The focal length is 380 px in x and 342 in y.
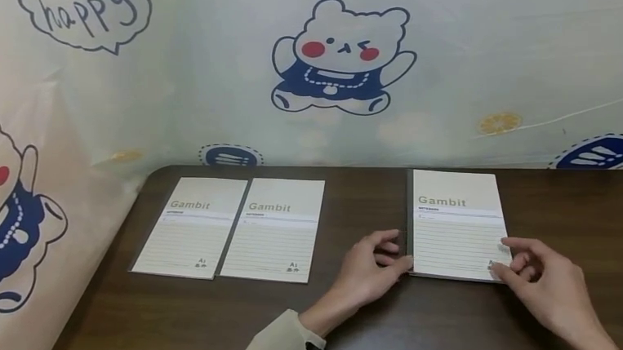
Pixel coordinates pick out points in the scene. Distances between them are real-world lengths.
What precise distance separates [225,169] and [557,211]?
0.594 metres

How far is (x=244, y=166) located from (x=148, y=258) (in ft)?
0.814

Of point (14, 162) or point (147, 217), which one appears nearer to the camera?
point (14, 162)

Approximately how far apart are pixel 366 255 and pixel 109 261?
0.426 m

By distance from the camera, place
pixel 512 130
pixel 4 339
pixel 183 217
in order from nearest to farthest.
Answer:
pixel 4 339
pixel 512 130
pixel 183 217

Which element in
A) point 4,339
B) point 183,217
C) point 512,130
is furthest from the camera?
point 183,217

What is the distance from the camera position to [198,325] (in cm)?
55.1

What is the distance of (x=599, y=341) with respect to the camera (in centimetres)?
41.7

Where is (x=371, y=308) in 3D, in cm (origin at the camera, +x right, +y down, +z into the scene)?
(8.5, 20.9, 56.3)

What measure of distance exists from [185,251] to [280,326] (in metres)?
0.258

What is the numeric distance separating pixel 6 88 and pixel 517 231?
759 mm

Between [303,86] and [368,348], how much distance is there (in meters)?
0.401

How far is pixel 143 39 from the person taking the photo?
483 millimetres

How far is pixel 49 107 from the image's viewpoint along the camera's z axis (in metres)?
0.526

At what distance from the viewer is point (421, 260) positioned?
0.569 meters

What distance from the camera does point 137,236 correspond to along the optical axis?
0.676 meters

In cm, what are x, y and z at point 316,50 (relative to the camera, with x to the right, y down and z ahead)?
(0.6, -17.7, 47.9)

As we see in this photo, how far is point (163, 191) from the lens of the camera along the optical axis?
74.5 cm

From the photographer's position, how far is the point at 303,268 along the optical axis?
596mm

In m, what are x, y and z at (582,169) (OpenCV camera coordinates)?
(0.482, -0.011, 0.679)

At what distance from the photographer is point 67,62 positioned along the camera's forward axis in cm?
51.9

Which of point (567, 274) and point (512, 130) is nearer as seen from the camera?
point (567, 274)
